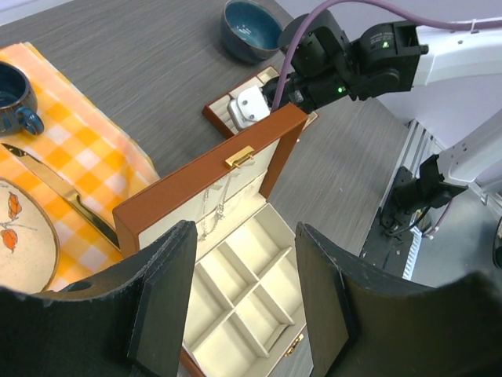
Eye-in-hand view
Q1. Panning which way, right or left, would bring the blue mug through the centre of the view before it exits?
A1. left

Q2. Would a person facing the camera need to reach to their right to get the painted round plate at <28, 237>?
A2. yes

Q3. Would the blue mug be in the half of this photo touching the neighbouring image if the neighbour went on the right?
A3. no

